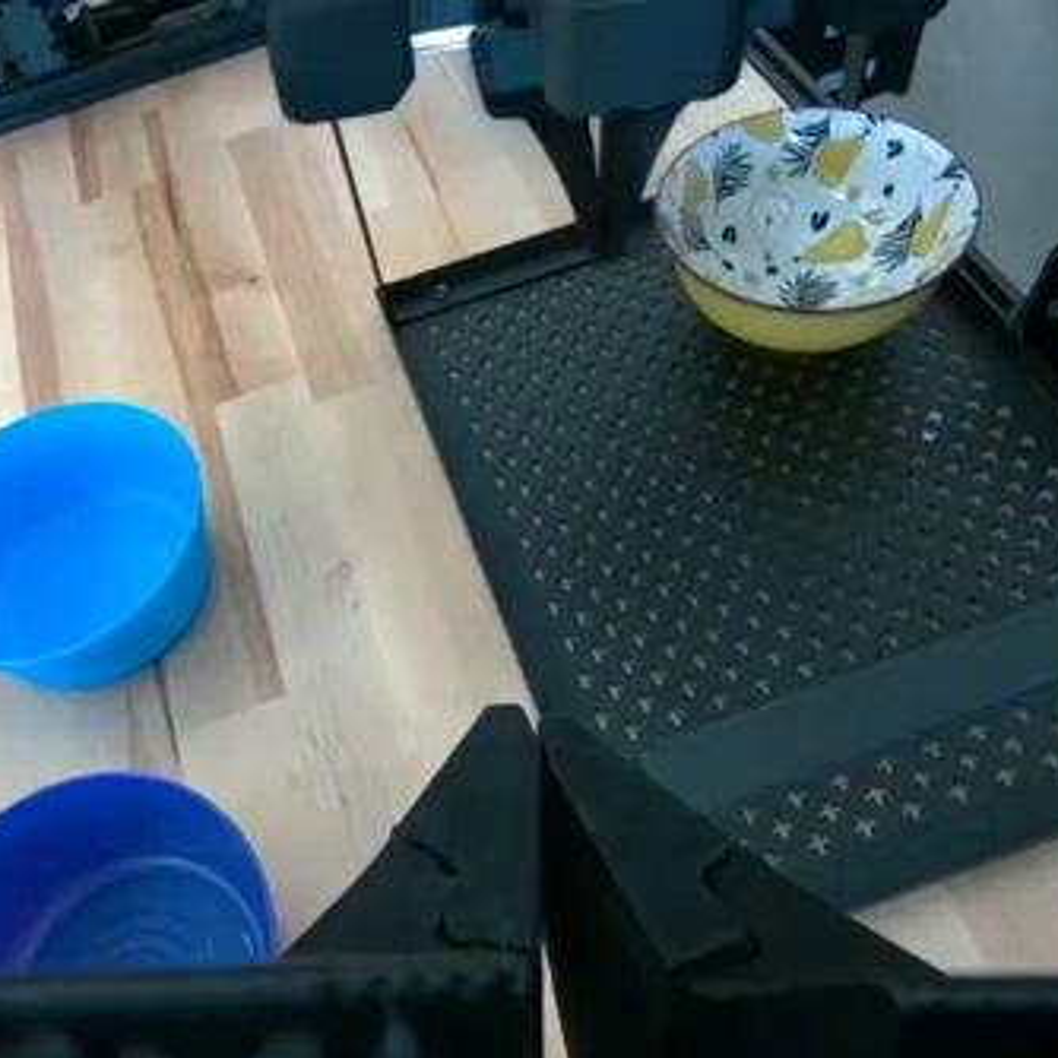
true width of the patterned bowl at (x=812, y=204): 121 millimetres
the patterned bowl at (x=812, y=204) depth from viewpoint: 440 millimetres
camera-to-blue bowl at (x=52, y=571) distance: 423 millimetres
